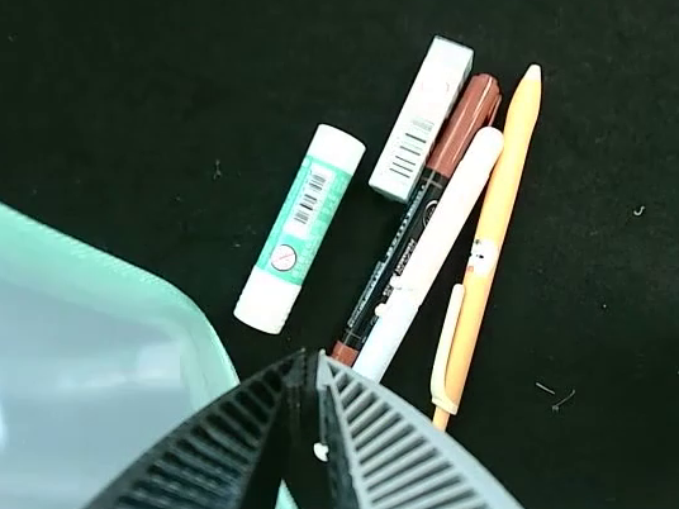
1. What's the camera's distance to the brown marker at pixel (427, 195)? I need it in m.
0.225 m
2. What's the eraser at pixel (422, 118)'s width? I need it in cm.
1.7 cm
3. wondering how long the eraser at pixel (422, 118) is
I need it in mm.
65 mm
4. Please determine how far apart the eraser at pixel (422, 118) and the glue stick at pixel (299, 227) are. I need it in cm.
6.5 cm
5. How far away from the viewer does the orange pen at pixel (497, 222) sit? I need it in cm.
22.1 cm
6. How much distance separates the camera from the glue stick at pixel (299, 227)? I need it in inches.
8.8 in
